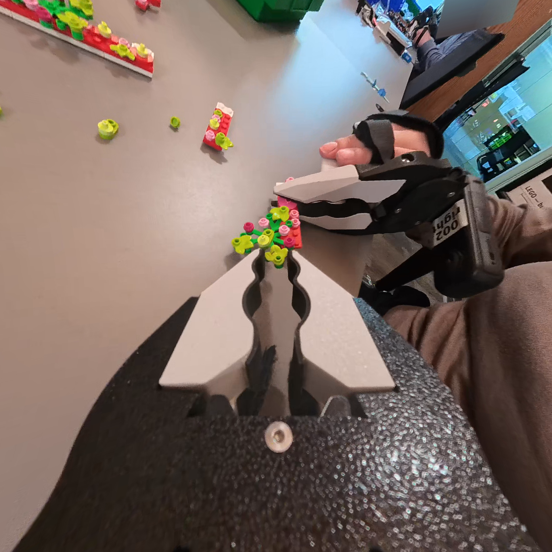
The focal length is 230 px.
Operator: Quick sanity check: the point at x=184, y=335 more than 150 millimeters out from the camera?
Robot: no
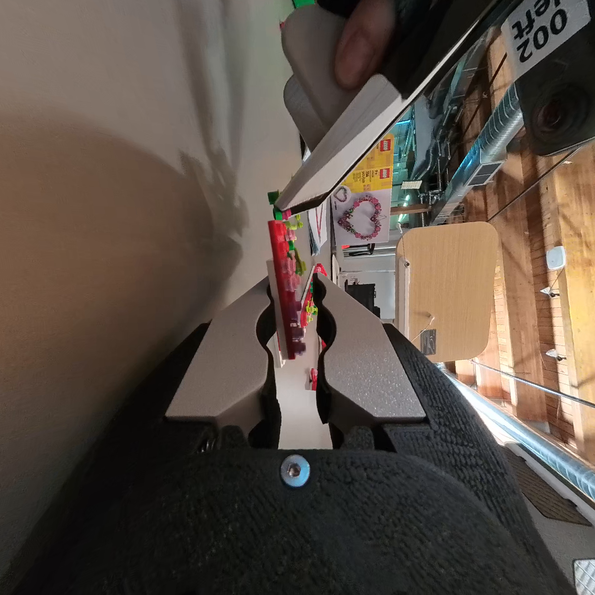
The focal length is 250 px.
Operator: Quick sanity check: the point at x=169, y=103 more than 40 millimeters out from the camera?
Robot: yes
